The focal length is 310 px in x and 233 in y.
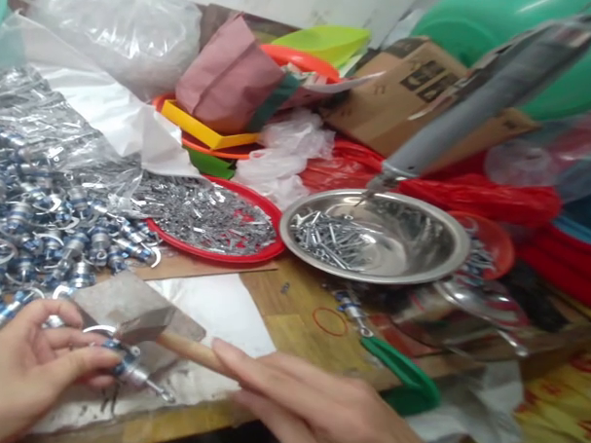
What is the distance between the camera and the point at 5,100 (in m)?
0.278

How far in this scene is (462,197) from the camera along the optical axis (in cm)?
62.1

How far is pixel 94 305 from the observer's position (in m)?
0.221

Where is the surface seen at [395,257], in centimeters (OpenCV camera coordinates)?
(12.7, 6.7, 53.5)

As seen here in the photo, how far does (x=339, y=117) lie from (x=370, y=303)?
0.381 metres

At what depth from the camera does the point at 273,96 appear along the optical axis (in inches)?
17.19

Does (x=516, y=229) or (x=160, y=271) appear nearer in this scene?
(x=160, y=271)

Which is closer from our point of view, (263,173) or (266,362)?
(266,362)

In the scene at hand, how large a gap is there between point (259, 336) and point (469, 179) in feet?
1.725

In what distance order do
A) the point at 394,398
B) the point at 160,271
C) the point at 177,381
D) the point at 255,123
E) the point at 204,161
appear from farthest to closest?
the point at 204,161 → the point at 255,123 → the point at 394,398 → the point at 160,271 → the point at 177,381

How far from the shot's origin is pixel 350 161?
611 mm

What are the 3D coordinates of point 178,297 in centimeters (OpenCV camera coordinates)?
(-12.6, 11.5, 33.0)

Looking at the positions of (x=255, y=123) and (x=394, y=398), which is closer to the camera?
(x=394, y=398)

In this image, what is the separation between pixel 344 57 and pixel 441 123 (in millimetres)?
456

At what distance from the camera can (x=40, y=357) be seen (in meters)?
0.167

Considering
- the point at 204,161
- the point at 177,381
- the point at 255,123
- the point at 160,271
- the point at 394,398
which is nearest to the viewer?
the point at 177,381

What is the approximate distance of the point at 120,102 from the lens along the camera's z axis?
0.389 m

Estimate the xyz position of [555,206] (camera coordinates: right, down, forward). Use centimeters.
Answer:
(33.7, -3.1, 61.5)

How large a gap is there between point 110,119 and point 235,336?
395mm

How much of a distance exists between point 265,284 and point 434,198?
0.355 m

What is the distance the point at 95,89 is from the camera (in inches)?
14.29

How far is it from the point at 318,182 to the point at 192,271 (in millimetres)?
320

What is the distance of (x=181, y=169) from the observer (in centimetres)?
45.7
